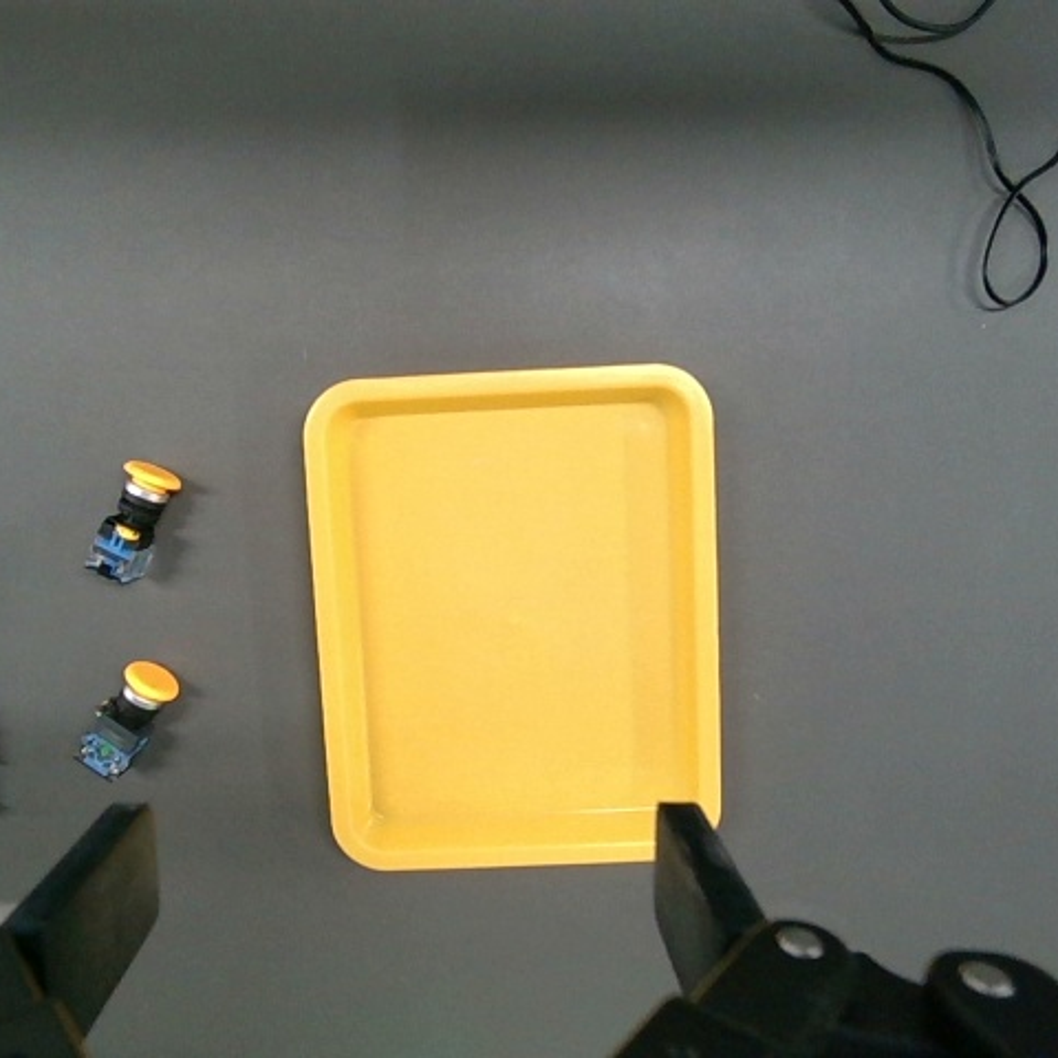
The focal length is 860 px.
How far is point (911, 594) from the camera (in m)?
0.584
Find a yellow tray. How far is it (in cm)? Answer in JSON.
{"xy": [514, 563], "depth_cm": 59.1}
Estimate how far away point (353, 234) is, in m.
0.577
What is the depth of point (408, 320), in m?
0.581
